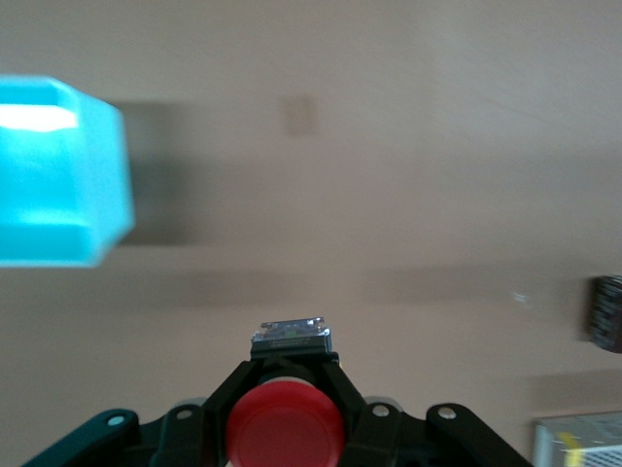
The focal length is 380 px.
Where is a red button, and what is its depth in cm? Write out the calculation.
Pixel: (284, 423)
Edges: (226, 424), (342, 424)
Size in pixels = 342 − 226 = 116 px
Real size ≈ 3.4 cm
Depth = focal length × real size / size in pixels = 380 × 3.4 / 116 = 11.1 cm
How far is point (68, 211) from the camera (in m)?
0.294
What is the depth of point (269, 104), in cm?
28.0
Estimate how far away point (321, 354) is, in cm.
14.3
